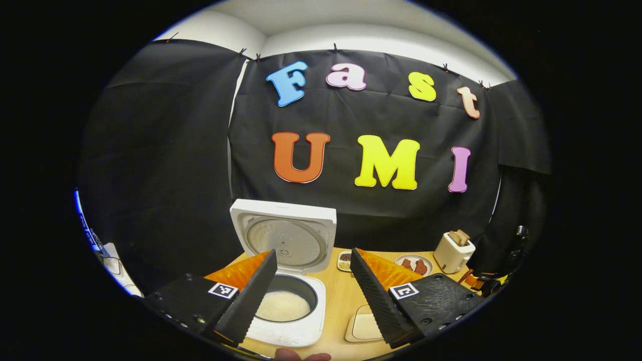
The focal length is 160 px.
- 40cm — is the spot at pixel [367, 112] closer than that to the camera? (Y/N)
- N
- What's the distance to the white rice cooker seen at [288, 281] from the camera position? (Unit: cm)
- 34.6cm
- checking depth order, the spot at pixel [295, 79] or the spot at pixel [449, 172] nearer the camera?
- The spot at pixel [449, 172]
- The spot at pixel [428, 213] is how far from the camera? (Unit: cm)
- 70.1cm
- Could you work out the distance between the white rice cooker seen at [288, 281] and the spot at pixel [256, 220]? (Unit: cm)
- 22.0cm
